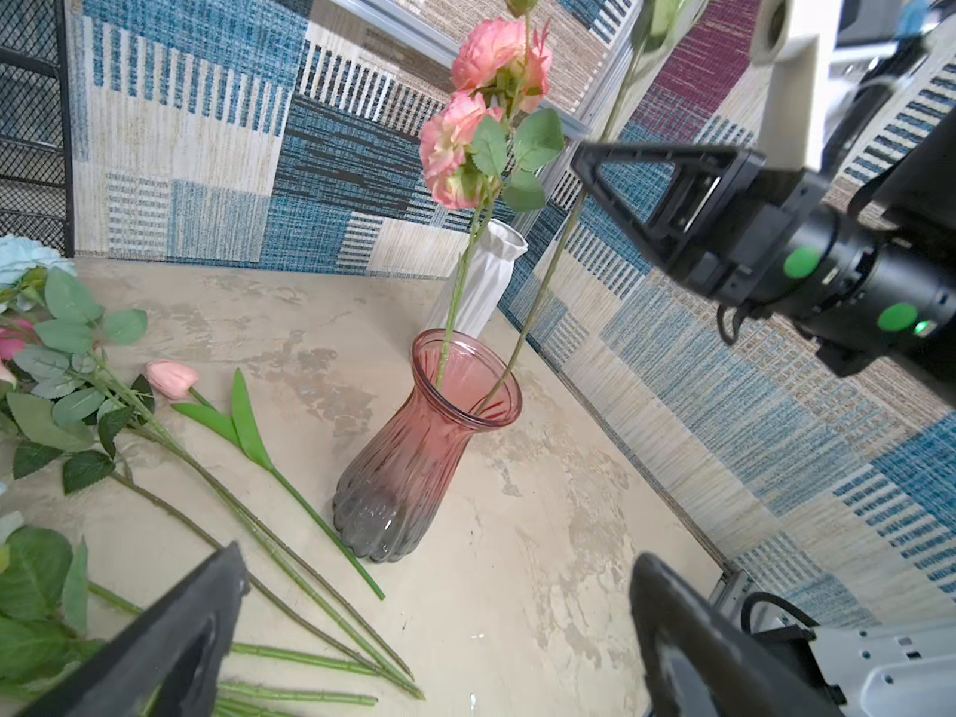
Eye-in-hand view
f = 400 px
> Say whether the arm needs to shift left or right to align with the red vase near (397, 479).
Left.
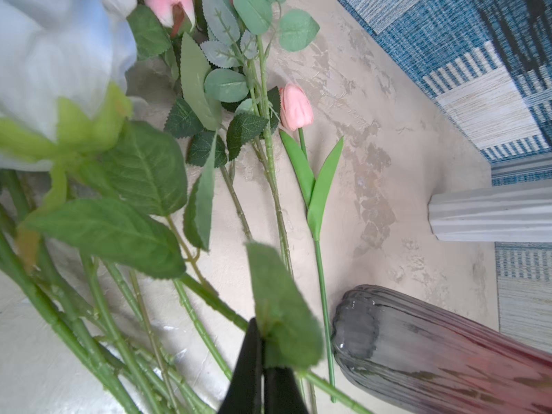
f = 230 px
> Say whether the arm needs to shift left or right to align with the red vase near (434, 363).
Right.
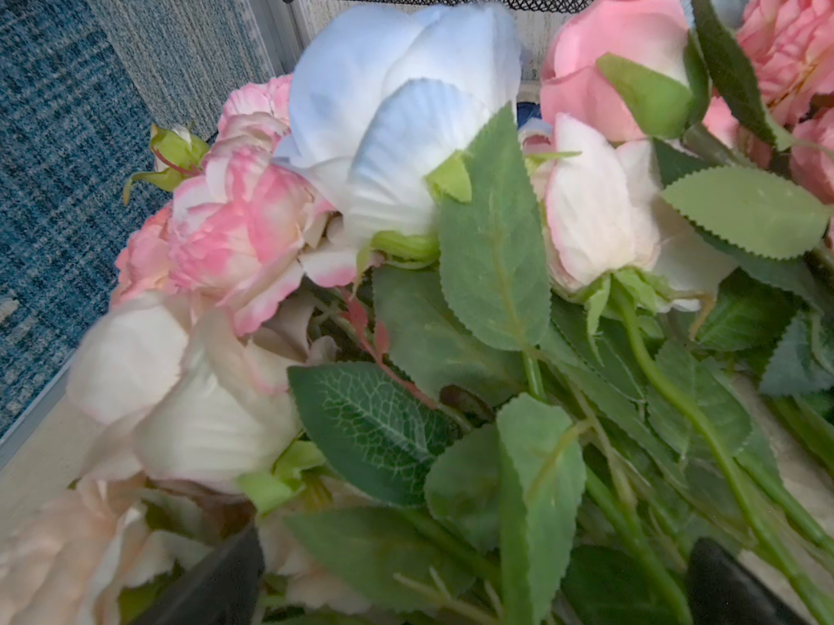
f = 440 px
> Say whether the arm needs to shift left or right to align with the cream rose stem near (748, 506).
Right.
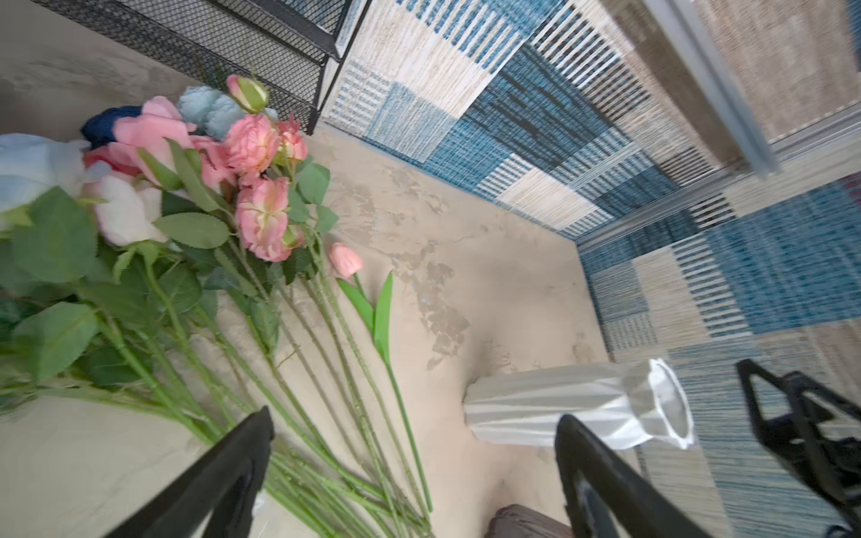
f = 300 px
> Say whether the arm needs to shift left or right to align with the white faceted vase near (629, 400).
Right.
